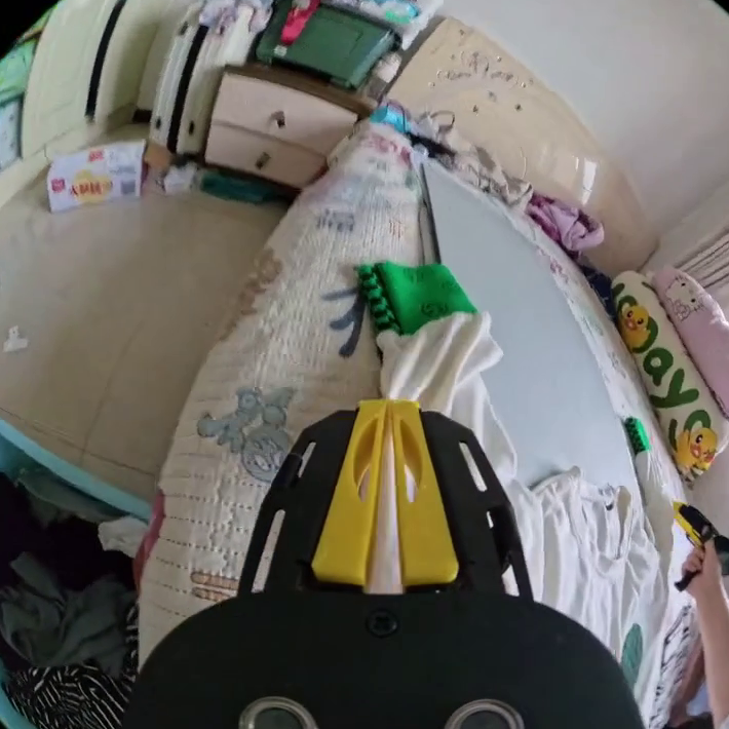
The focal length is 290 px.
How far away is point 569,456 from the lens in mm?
254

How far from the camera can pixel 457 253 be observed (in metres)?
0.381

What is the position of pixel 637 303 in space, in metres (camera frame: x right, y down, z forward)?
(1.215, -0.319, 0.923)

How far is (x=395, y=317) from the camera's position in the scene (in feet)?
0.815

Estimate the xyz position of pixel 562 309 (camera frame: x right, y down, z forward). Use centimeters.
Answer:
(42.8, -13.1, 53.6)

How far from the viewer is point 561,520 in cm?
18.8

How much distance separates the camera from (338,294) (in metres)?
0.259

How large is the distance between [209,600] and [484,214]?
0.811m

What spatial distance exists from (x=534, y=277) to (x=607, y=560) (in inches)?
21.33

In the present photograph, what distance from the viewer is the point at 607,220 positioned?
1.248 metres

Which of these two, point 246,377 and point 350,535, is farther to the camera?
point 246,377

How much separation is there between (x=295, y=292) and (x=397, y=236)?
7.15 inches

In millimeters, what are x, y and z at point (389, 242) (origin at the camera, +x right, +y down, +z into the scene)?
(29, -150, 339)

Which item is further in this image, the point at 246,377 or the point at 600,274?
the point at 600,274

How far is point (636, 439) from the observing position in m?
0.430

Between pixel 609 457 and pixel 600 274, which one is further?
pixel 600 274

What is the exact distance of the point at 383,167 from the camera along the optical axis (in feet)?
1.658

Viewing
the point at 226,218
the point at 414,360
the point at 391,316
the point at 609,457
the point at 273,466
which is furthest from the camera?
the point at 226,218

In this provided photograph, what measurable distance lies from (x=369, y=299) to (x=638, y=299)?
4.644 ft

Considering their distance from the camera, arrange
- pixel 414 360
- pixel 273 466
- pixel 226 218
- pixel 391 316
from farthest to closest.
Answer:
pixel 226 218, pixel 391 316, pixel 414 360, pixel 273 466

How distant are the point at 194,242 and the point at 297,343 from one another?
841 millimetres

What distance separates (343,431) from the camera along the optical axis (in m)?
0.100

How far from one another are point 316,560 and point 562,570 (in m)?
0.242
